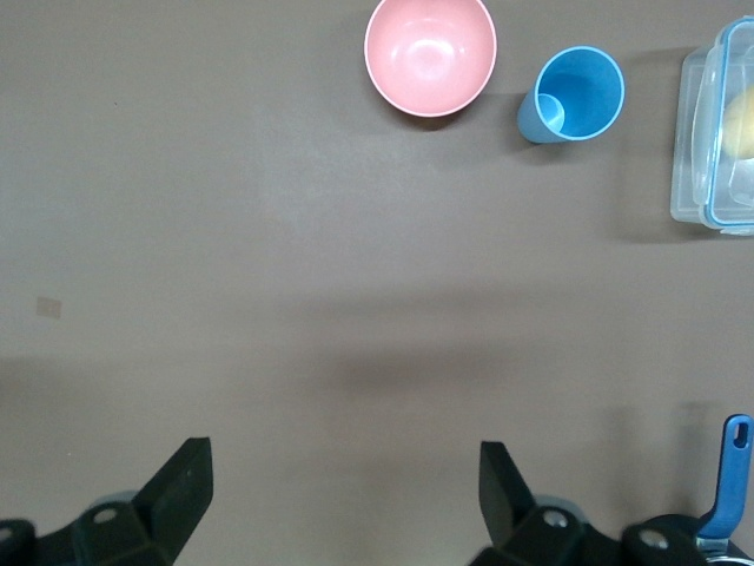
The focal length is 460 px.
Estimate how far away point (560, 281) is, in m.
0.552
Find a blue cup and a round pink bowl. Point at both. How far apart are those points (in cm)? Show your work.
Blue cup: at (574, 100), depth: about 49.0 cm
Round pink bowl: at (430, 50), depth: about 50.4 cm
Offset in the image plane: about 16.6 cm
Depth offset = 50.4 - 49.0 = 1.4 cm
Straight-line distance = sqrt(offset in the image plane^2 + depth offset^2) = sqrt(16.6^2 + 1.4^2) = 16.7 cm
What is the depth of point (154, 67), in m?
0.521
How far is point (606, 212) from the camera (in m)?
0.540
